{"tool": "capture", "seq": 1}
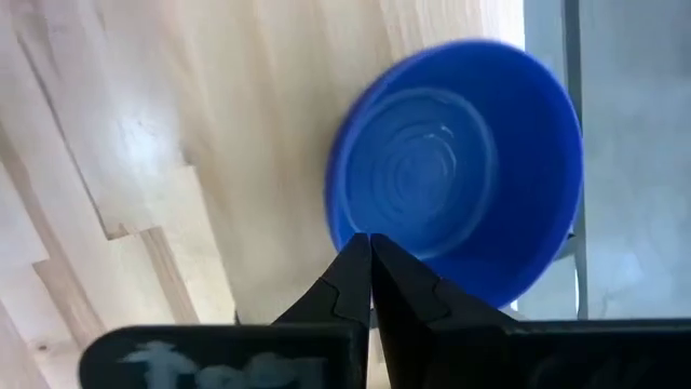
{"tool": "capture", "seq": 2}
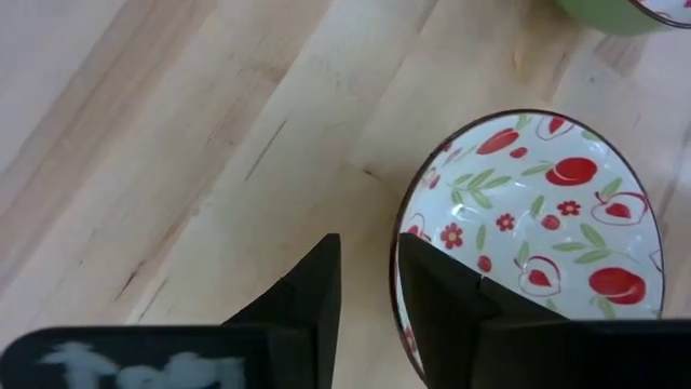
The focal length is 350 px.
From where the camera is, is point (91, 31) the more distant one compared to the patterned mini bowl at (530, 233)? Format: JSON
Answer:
{"answer": false}
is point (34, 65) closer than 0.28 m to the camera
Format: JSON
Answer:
{"answer": true}
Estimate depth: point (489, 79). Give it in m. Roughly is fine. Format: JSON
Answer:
{"answer_m": 0.2}
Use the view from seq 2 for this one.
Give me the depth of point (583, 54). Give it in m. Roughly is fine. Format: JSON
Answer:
{"answer_m": 0.2}
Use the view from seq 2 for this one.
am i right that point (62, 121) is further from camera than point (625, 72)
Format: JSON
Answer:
{"answer": false}
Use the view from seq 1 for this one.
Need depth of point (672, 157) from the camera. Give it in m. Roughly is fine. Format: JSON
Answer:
{"answer_m": 1.7}
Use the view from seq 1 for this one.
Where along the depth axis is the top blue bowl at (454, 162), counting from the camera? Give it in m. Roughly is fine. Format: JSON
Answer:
{"answer_m": 0.2}
